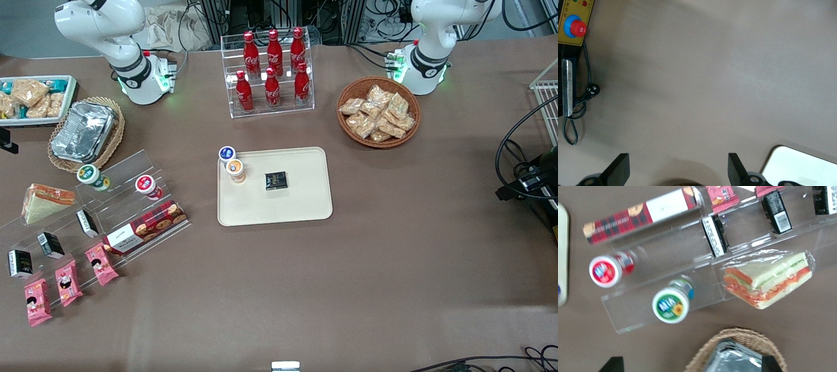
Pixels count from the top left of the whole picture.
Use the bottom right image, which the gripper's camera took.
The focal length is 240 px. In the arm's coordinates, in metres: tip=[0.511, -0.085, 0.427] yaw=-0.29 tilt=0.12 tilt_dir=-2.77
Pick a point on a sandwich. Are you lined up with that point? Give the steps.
Sandwich: at (769, 279)
Spot straight below the gripper: (720, 274)
Error right in the picture: about 0.075 m
Error up in the picture: about 0.011 m (as if seen from straight overhead; perspective puts the point's pixel below the landing spot)
Picture right, in the arm's axes = (cos(yaw), sin(yaw)) = (cos(-0.29), sin(-0.29)) = (0.958, -0.286)
Picture up, in the arm's axes = (-sin(yaw), cos(yaw)) = (0.286, 0.958)
Move = error right * picture right + error up * picture up = 0.075 * (0.958, -0.286) + 0.011 * (0.286, 0.958) = (0.075, -0.011) m
Goal = tip + move = (0.511, -0.085) + (0.075, -0.011) = (0.586, -0.096) m
Distance to move = sqrt(0.075^2 + (-0.011)^2) = 0.076 m
Lined up (within 0.02 m)? 0.076 >= 0.02, so no
